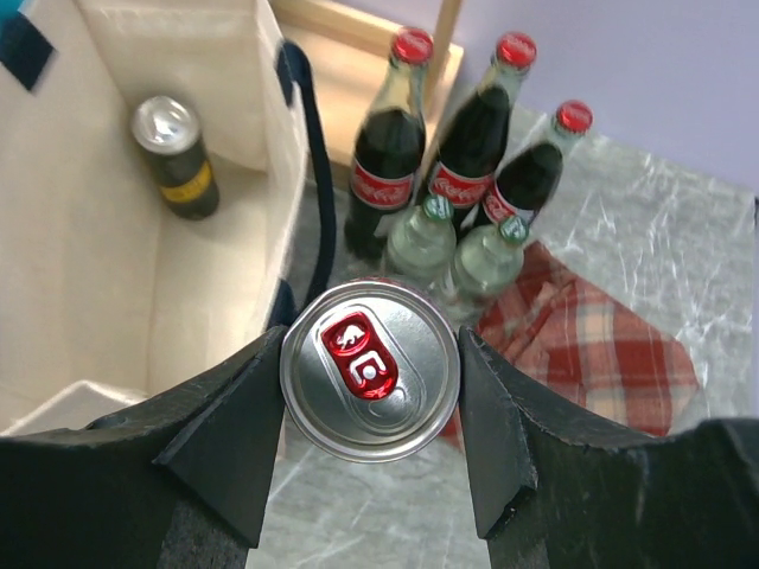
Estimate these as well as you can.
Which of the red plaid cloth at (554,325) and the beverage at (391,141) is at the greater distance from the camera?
red plaid cloth

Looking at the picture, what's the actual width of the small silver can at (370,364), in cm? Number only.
5

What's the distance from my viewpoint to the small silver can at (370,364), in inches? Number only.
5

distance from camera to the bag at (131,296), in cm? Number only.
45

